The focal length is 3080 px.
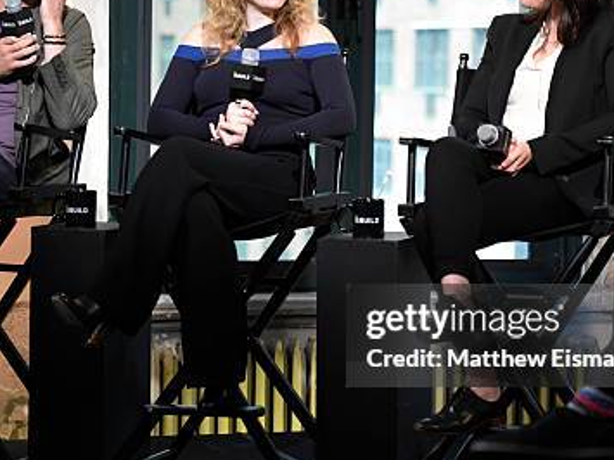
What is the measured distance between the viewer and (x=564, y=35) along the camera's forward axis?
7688 mm

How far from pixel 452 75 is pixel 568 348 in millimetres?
3126

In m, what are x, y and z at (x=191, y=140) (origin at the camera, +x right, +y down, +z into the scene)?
(-0.28, -0.22, 7.49)

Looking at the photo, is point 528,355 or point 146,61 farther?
point 146,61

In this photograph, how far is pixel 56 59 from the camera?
8.23m

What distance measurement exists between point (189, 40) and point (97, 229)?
0.94 metres

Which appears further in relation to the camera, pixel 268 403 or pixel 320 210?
pixel 268 403

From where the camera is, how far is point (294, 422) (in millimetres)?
10266

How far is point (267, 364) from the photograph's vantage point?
7.61 metres

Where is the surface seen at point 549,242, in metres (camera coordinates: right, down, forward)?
(0.85, 0.05, 10.78)

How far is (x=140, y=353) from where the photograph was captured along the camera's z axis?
317 inches

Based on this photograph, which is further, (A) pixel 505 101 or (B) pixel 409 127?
(B) pixel 409 127

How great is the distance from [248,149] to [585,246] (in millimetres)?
1105

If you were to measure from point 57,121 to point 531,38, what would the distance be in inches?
50.7

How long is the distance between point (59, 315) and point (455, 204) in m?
0.97

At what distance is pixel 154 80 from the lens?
10.1 meters

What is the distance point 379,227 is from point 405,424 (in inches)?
31.5

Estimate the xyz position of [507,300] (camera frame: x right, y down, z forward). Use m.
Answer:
(0.47, 0.16, 7.18)

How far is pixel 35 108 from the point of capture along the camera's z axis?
824 cm

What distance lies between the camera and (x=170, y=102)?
8.28 metres

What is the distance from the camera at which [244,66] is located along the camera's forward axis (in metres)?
7.87
